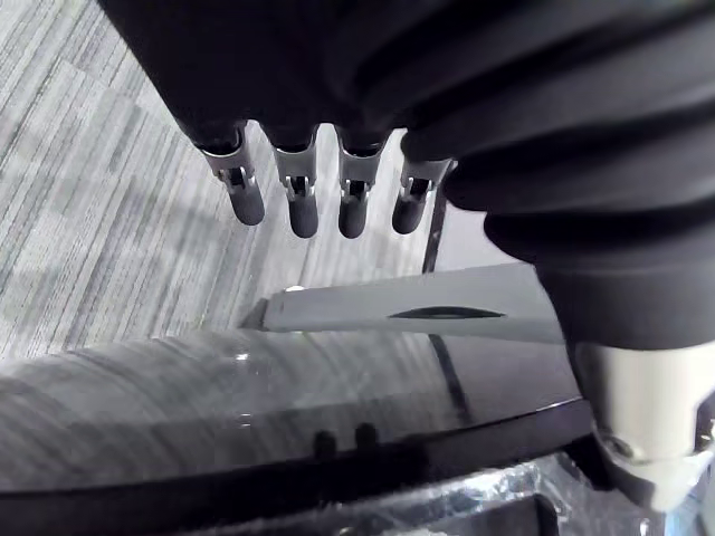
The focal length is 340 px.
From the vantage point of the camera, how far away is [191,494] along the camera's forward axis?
0.356ft

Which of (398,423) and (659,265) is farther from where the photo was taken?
(398,423)

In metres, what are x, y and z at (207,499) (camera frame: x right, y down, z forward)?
(-0.050, 0.070, 0.107)

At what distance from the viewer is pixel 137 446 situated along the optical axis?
141 mm

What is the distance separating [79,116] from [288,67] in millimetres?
633

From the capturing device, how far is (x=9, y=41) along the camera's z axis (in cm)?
45.2

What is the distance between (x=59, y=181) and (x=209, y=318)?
0.298 meters

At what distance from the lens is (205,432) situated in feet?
0.499

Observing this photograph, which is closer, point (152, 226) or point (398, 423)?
point (398, 423)

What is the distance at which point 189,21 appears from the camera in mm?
67

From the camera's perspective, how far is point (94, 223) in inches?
20.20

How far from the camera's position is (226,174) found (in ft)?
0.461

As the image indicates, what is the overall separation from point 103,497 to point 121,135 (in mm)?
612

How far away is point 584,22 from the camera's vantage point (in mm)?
50

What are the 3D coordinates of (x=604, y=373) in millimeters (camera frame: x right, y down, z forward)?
(76, 30, 108)

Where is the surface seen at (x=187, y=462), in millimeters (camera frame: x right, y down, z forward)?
(-67, 69, 127)

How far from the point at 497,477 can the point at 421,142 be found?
122mm

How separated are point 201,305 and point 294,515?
0.586 metres

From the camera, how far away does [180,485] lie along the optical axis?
11.2cm

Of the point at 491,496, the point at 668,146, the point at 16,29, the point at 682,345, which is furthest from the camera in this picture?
the point at 16,29

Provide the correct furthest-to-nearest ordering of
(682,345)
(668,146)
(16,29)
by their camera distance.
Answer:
(16,29), (682,345), (668,146)

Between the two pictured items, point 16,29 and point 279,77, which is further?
point 16,29

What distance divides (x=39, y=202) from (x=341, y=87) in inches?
23.79
